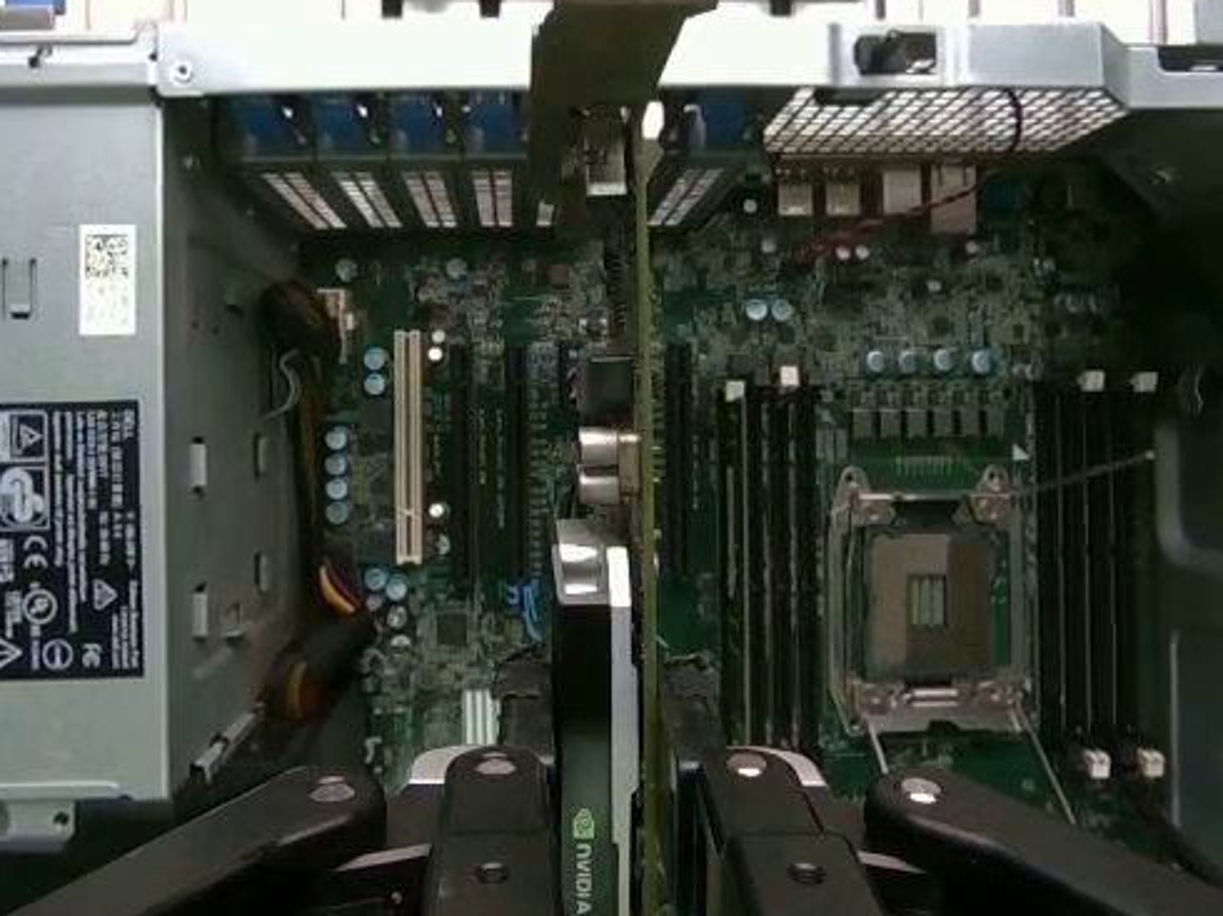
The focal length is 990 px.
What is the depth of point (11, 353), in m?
0.225
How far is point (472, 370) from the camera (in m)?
0.371
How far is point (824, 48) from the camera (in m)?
0.229
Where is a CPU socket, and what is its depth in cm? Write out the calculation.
Location: (927, 565)
Edges: (923, 493), (928, 725)
Size in the image = √((928 - 923)² + (725 - 493)²) = 232 px
Physical size ≈ 8.6 cm
Distance = focal length · physical size / size in the image = 990 · 8.6 / 232 = 36.7 cm
